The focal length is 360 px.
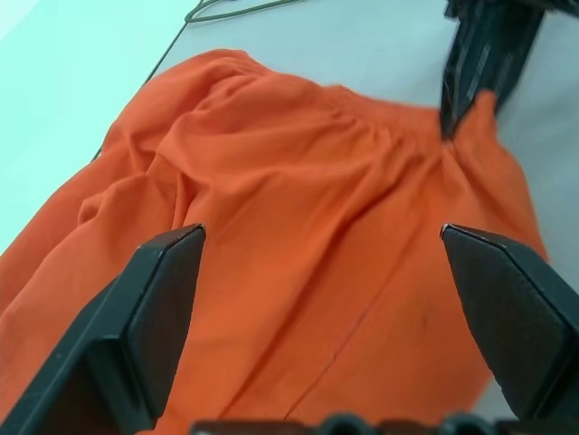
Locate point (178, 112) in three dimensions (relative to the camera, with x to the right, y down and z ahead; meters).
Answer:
(-0.076, -0.072, 0.244)

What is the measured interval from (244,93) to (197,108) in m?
0.031

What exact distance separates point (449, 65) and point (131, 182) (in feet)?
0.644

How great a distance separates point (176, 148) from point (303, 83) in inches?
3.45

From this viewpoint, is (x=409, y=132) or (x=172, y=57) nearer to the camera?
(x=409, y=132)

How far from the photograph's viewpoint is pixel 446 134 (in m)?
0.195

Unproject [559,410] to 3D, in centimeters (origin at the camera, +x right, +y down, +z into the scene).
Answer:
(4.8, 3.4, 6.3)

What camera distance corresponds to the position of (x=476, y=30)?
19.2cm

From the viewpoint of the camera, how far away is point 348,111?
0.221 meters

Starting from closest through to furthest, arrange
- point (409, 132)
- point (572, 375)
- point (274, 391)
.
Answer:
1. point (572, 375)
2. point (274, 391)
3. point (409, 132)

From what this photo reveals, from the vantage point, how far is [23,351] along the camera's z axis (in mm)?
176

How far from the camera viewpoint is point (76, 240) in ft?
0.613

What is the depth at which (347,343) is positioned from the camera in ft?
0.507

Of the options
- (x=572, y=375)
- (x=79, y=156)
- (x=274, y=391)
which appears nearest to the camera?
(x=572, y=375)

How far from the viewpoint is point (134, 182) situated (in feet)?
0.669

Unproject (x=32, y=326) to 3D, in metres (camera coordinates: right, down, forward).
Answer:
(-0.129, 0.055, 0.176)

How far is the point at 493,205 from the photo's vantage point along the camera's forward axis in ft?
0.553

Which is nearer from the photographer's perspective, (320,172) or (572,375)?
(572,375)

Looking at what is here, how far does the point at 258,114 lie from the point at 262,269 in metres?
0.098

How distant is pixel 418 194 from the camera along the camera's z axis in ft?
0.604

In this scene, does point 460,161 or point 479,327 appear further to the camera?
point 460,161

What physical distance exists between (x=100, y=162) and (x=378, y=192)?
190mm

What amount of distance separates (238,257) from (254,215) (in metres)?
0.023
